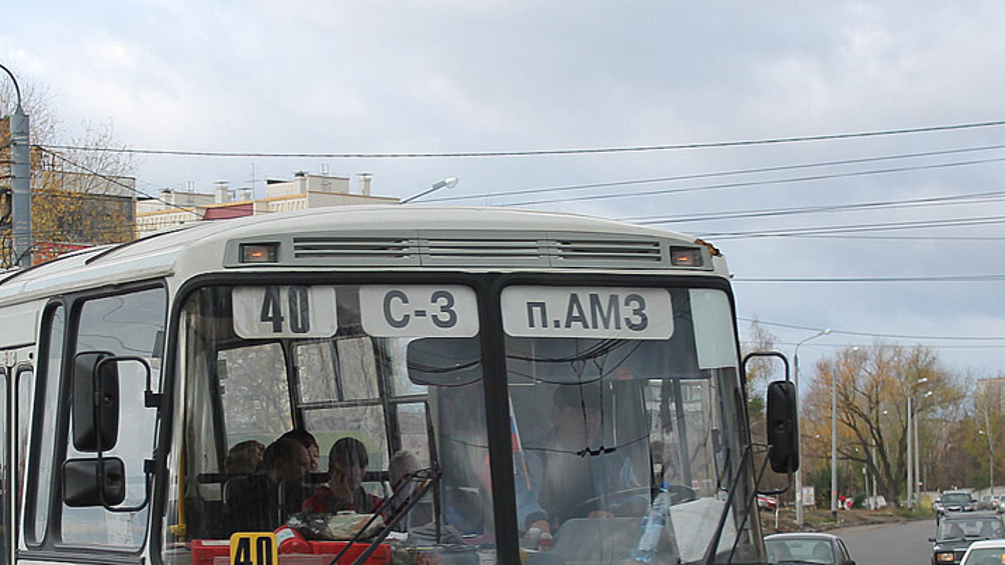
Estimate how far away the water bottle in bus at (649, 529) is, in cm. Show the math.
Opposite edges: (666, 486), (639, 563)
True size: about 30.2 cm
Size in pixels = sqrt((666 - 639)^2 + (563 - 486)^2) = 82 px
Focal length: about 1890 px
Distance from the camera = focal length * true size / size in pixels = 1890 * 30.2 / 82 = 696.1 cm
